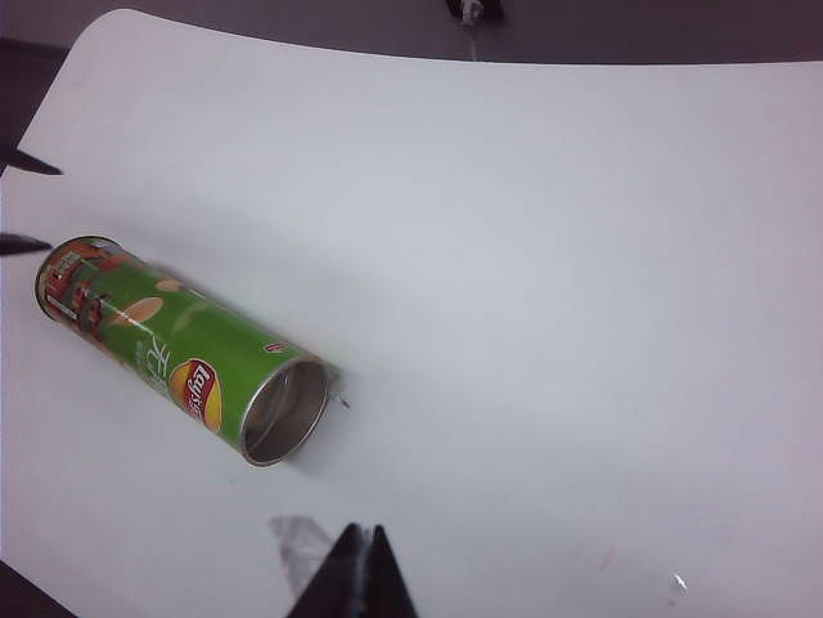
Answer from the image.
Question: In this picture, the tub at (174, 349) is left of the gripper or right? Reply in plain English.
Answer: Hmm, left.

Question: The tub at (174, 349) — how far ahead of the fingertips along the approach axis (inches)? Round it. Reply in plain English.
Answer: It's 8 inches.

